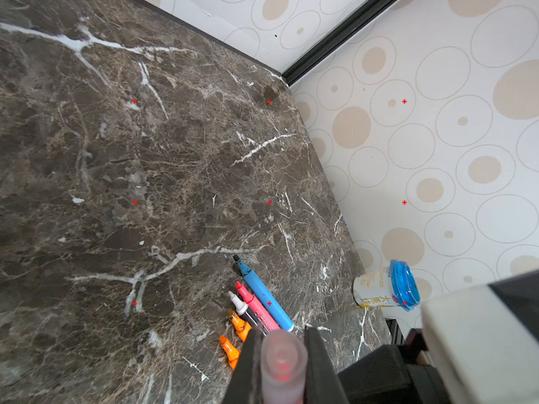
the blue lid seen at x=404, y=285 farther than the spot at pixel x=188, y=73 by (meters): 0.10
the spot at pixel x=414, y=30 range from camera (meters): 0.55
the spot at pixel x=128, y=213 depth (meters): 0.22
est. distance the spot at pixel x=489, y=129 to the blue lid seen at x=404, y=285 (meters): 0.37
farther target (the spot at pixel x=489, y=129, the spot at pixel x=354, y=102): spot at pixel x=354, y=102
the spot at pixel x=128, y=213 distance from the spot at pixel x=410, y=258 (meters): 0.66
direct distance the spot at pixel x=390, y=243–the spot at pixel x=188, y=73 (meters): 0.61
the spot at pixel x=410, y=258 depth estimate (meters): 0.63
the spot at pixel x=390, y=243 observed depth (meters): 0.65
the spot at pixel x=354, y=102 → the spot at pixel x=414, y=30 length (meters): 0.19
